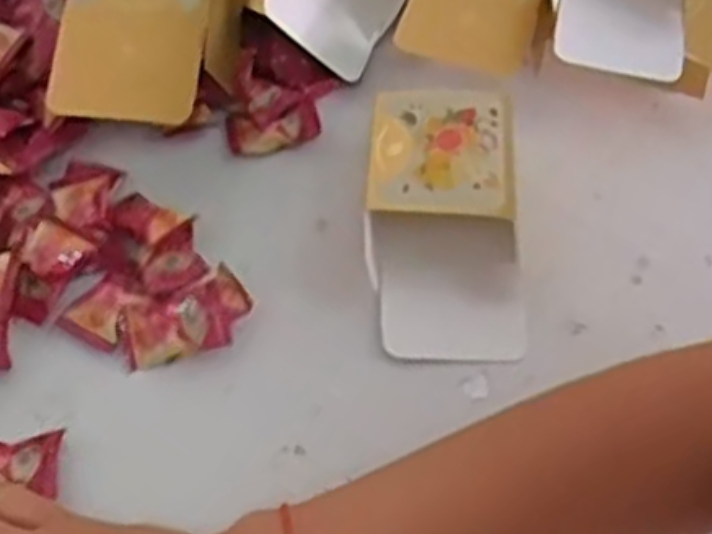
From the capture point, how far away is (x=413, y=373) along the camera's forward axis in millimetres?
474

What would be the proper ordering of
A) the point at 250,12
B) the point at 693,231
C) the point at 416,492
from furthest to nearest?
the point at 250,12, the point at 693,231, the point at 416,492

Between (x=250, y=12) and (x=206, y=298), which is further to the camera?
(x=250, y=12)

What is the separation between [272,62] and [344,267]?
0.14 metres

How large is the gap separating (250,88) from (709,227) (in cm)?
25.9

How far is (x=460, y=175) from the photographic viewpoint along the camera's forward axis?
0.49 metres

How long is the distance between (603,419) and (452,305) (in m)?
0.14

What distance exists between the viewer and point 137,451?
18.01 inches

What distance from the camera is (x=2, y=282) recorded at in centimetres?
47.8

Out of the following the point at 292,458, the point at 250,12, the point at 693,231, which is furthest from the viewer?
the point at 250,12

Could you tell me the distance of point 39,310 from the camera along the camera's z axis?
0.49 metres

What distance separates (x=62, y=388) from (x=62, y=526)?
8.0cm

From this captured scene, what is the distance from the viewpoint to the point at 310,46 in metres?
0.56

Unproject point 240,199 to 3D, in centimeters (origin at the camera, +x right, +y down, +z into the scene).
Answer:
(-5.9, -3.5, 53.0)

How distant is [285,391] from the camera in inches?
18.37

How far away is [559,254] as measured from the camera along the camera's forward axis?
509 mm

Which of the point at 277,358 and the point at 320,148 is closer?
the point at 277,358

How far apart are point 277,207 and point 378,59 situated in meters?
0.11

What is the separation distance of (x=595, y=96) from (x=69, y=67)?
281 mm

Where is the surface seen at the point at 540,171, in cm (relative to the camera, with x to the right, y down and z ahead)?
(9.8, -5.1, 53.6)

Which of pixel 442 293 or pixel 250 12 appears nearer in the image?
pixel 442 293

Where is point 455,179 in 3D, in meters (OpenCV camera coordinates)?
(0.048, -0.042, 0.486)

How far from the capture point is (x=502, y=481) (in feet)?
1.21
